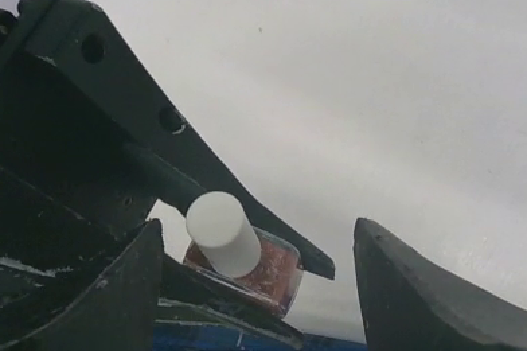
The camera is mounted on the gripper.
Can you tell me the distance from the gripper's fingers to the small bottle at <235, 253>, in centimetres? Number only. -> 1.0
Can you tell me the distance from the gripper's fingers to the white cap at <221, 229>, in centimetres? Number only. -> 1.7
